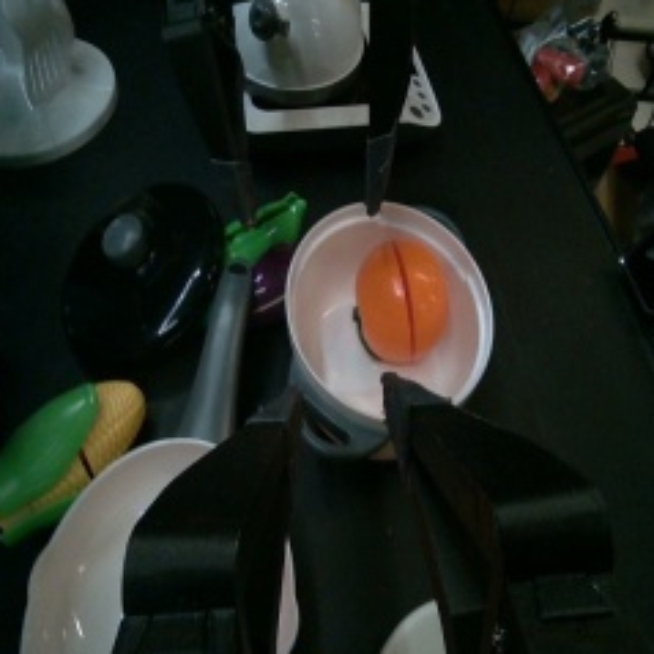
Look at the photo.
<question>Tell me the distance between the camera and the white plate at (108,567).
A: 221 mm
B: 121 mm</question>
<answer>A</answer>
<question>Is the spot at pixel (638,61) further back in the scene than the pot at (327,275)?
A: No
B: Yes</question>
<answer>B</answer>
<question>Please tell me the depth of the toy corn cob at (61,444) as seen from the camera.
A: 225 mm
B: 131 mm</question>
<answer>A</answer>
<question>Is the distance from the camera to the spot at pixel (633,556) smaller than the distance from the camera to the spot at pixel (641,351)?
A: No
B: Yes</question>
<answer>B</answer>
